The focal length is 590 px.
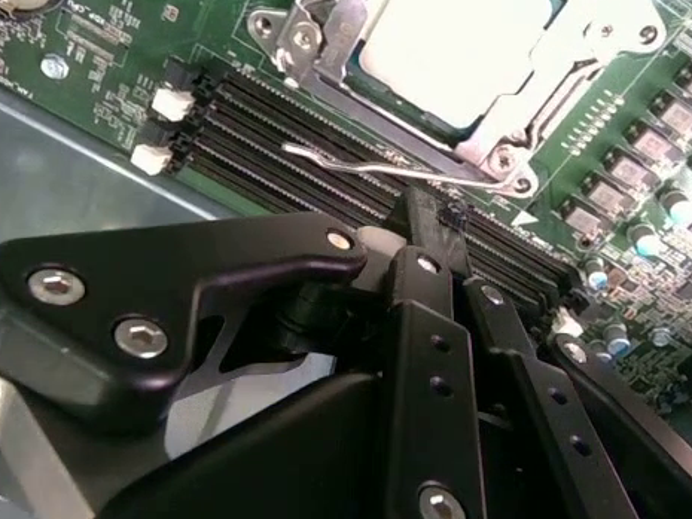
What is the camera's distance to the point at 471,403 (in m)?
0.081

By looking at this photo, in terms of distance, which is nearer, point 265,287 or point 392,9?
point 265,287

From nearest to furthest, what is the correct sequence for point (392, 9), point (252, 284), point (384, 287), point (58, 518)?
point (58, 518) → point (252, 284) → point (384, 287) → point (392, 9)

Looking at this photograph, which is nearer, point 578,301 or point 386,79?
point 386,79

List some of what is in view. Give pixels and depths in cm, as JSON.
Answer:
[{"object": "cover", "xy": [579, 27], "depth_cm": 15.5}, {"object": "board", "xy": [116, 39], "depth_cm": 18.2}]

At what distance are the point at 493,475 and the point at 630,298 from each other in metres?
0.153

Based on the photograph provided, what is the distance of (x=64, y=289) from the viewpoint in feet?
0.241

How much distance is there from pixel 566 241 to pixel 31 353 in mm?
172

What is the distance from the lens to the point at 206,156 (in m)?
0.195

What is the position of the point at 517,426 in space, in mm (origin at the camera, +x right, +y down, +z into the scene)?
(26, 26, 89)

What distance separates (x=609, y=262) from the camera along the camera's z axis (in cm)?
20.1

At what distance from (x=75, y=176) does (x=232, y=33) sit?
0.067 metres

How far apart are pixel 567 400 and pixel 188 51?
149mm

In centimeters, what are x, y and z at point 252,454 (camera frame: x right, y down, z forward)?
(-1.1, 2.3, 6.9)

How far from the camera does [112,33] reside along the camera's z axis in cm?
18.1

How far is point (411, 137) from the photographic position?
0.185m

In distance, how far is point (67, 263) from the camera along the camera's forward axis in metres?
0.077

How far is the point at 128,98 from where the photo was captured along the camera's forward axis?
0.192m
